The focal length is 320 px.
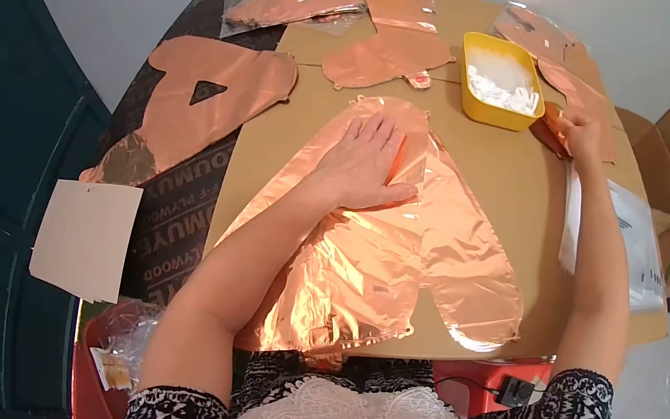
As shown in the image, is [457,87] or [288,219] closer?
[288,219]

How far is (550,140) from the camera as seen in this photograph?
0.45 metres

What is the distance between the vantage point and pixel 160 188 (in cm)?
44.4

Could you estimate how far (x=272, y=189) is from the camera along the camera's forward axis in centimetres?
42.8

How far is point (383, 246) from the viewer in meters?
0.39

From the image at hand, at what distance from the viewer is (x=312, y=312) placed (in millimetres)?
358

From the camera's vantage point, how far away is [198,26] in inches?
24.10

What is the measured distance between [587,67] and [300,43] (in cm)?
66.1

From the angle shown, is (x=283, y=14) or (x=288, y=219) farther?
(x=283, y=14)

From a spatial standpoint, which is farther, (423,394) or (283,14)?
(283,14)

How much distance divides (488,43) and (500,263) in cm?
39.0

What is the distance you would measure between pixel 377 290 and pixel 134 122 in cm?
50.9

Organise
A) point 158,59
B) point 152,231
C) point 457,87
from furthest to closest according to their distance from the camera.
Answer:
point 158,59 > point 457,87 > point 152,231

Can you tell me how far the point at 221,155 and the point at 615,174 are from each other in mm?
694

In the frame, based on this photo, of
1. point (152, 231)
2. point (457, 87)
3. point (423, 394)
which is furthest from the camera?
point (457, 87)

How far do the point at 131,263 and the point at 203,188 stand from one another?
15.8cm

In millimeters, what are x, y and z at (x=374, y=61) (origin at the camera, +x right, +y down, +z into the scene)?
(65, -259, 521)

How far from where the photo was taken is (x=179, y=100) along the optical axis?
1.695 feet

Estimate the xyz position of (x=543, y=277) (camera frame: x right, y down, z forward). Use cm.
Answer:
(28.2, 9.6, 36.7)

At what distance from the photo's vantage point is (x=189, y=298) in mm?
282

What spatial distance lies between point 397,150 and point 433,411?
0.33 m

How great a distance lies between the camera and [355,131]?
45.3 cm

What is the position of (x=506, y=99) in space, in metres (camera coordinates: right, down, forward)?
(0.263, -0.172, 0.429)
